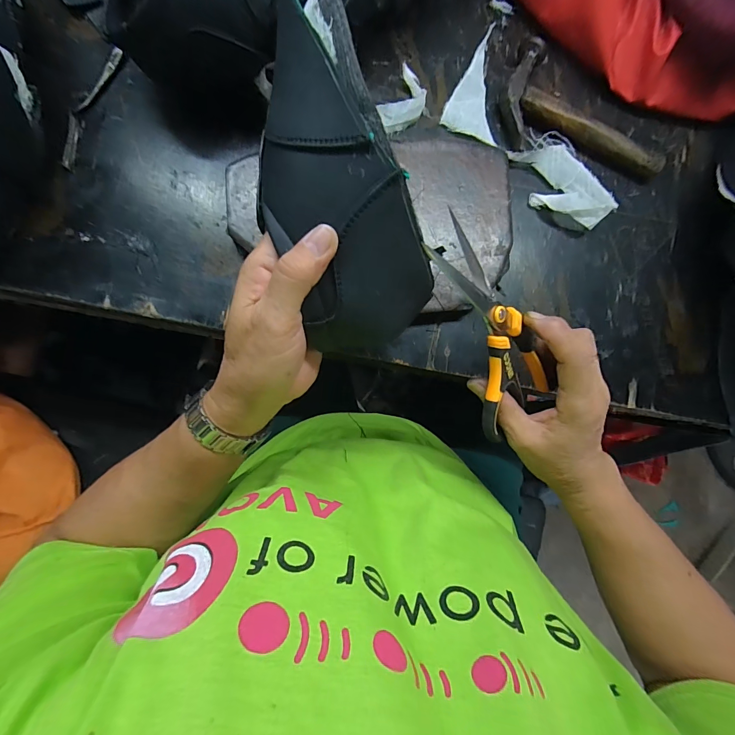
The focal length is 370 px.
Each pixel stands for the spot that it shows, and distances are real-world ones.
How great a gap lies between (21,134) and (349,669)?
1.433ft

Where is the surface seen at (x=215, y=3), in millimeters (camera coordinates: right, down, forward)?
(-112, -270, 271)

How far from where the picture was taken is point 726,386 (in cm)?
39.1

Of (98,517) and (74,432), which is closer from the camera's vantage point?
(98,517)

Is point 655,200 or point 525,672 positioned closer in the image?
point 525,672

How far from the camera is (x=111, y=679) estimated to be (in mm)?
143

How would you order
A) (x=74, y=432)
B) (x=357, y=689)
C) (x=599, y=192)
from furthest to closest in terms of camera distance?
(x=74, y=432)
(x=599, y=192)
(x=357, y=689)

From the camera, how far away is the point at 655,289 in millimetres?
400

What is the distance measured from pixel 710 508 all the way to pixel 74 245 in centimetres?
169.1

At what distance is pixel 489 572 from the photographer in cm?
21.9

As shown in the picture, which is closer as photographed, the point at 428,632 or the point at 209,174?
the point at 428,632

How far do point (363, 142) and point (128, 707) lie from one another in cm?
25.7

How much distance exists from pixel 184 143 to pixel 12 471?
44.7 centimetres

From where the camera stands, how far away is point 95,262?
1.107 feet

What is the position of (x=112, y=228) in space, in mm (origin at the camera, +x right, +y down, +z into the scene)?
(-237, -129, 340)

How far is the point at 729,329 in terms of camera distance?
1.254 feet

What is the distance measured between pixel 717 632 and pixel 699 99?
1.662 feet

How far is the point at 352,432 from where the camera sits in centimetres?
38.9

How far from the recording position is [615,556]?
286mm

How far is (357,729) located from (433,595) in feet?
0.252

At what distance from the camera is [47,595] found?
8.13 inches

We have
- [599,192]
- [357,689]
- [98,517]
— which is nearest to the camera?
[357,689]

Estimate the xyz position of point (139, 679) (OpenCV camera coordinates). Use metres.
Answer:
(-0.090, 0.123, 0.144)
